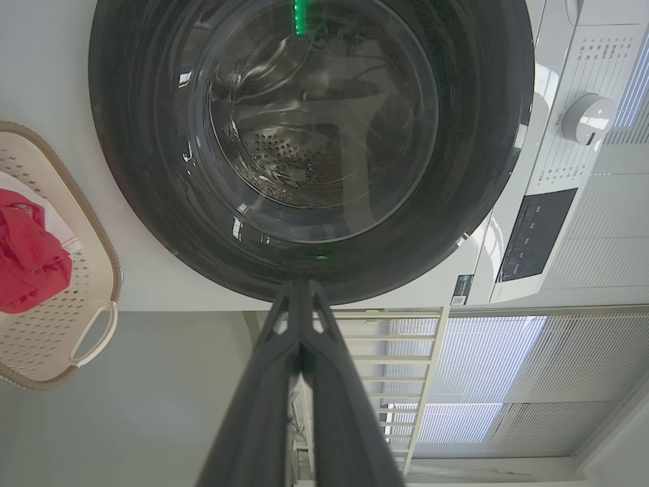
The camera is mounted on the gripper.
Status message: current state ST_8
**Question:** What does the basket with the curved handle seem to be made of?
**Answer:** Plastic

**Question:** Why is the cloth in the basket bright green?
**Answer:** It isn't green; it's red and white.

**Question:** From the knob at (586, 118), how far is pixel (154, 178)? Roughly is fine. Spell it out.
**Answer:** twenty inches

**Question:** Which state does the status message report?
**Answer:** ST_8

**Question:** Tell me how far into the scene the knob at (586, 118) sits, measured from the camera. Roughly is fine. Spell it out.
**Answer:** fifteen inches

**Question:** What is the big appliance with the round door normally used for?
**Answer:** It is normally used for washing clothes.

